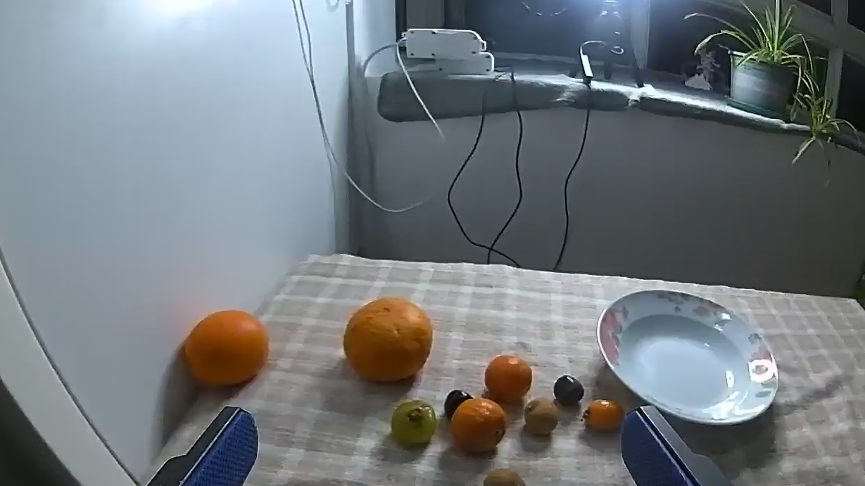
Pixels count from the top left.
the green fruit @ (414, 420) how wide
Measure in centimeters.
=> Approx. 3.2 cm.
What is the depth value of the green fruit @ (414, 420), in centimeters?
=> Approx. 28.6 cm.
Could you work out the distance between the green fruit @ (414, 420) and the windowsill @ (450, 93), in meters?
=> Approx. 0.546 m.
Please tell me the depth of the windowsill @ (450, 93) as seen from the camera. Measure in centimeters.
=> Approx. 65.4 cm.
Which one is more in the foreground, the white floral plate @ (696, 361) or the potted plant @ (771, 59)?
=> The white floral plate.
